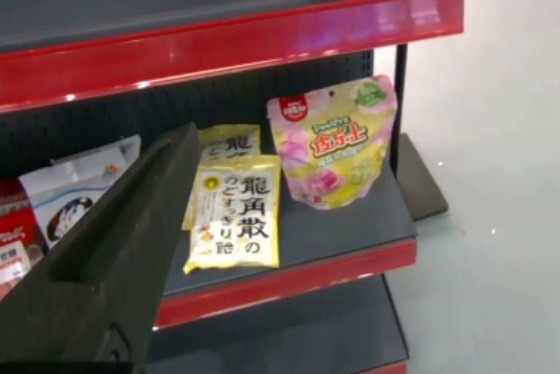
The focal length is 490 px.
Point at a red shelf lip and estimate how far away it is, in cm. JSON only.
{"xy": [58, 74], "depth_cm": 35.7}
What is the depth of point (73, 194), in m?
0.73
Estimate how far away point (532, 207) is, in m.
1.46
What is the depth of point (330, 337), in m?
1.06
